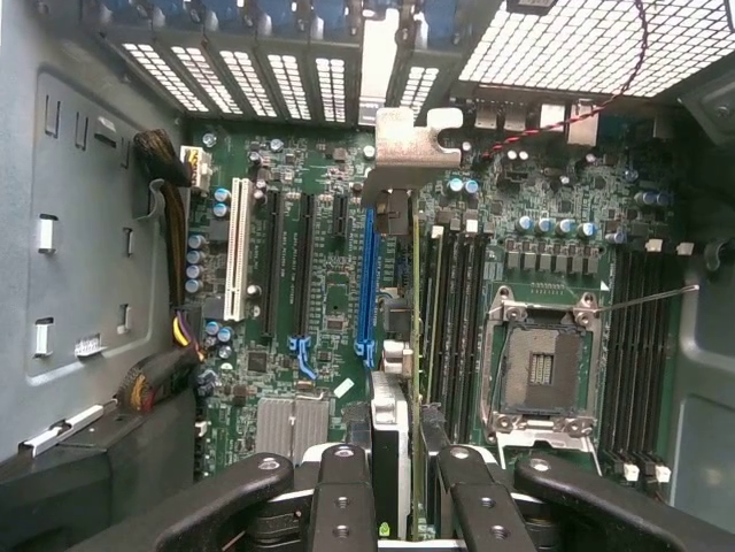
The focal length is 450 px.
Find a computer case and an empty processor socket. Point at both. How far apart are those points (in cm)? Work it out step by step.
Computer case: pixel (70, 229), depth: about 17.9 cm
Empty processor socket: pixel (543, 365), depth: about 29.2 cm
Offset in the image plane: about 24.5 cm
Depth offset = 29.2 - 17.9 = 11.3 cm
Total distance = sqrt(offset in the image plane^2 + depth offset^2) = sqrt(24.5^2 + 11.3^2) = 27.0 cm
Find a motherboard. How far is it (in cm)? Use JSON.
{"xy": [310, 298], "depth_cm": 28.6}
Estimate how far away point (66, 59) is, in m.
0.17
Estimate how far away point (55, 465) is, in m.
0.16
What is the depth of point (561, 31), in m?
0.19
